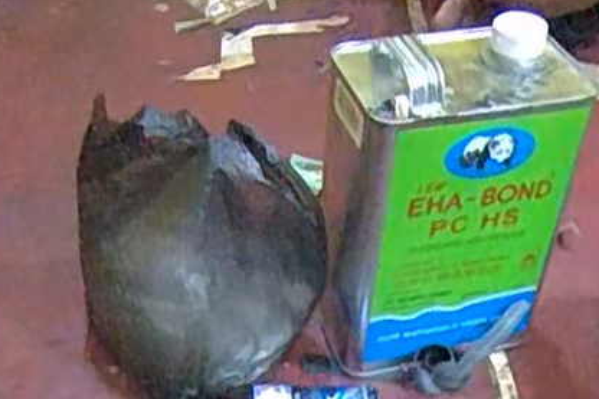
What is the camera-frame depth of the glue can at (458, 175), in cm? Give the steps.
Opposite edges: (458, 28), (458, 347)
Actual span across the view: about 23.9 cm
Span in the image = 347 - 28 = 319 px
Focal length: about 920 px
Depth = focal length * actual span / span in the image = 920 * 23.9 / 319 = 68.9 cm
